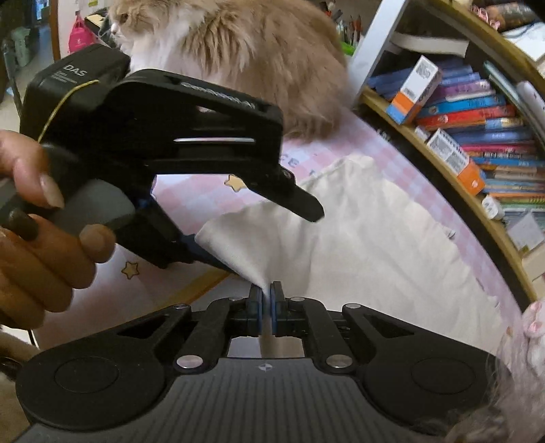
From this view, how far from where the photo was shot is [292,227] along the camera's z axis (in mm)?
244

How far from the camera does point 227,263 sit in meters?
0.157

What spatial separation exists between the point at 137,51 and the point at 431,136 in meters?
0.520

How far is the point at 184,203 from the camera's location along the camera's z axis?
0.793 feet

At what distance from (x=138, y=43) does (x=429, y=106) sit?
52.4cm

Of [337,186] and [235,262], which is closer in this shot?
[235,262]

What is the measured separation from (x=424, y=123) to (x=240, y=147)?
0.493 m

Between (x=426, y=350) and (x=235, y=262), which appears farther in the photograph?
(x=235, y=262)

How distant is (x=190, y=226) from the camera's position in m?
0.231

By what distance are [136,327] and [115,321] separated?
130mm

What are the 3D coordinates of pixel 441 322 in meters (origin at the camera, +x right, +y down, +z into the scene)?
(0.218, 0.117, 0.241)

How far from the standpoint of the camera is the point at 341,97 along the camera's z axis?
0.311 metres

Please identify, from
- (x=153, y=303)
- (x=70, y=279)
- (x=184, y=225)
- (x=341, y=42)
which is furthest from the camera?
(x=341, y=42)

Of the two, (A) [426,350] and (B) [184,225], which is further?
(B) [184,225]

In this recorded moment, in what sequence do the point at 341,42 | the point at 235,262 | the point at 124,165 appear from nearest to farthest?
1. the point at 124,165
2. the point at 235,262
3. the point at 341,42

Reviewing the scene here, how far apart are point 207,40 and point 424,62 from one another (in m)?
0.362

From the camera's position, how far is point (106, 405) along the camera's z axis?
0.116 feet

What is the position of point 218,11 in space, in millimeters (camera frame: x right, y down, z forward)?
(-55, -264, 225)

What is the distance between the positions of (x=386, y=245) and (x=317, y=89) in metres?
0.215

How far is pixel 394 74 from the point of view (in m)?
0.418

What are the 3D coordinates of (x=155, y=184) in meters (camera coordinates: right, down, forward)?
(-0.112, -0.044, 0.245)

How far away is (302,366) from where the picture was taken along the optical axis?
55 mm

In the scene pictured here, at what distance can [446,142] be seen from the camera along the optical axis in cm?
36.8
